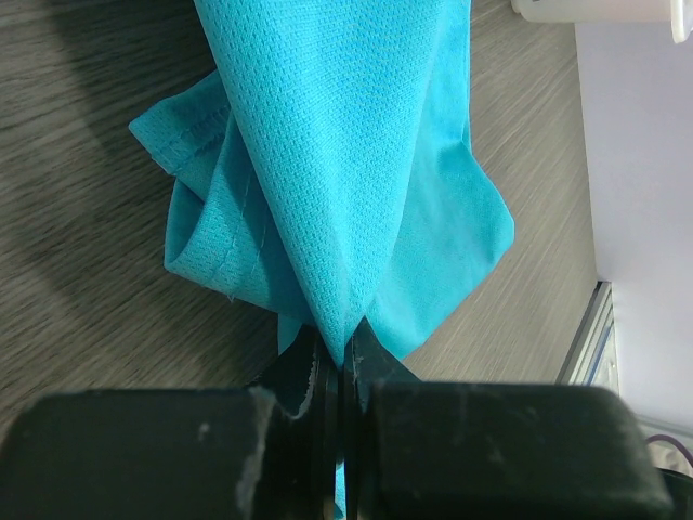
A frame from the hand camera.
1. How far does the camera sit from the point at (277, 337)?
0.175 m
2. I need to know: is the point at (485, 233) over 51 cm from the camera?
nope
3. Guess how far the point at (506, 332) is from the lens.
0.354 m
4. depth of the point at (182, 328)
0.147 m
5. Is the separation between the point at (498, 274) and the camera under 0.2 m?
nope
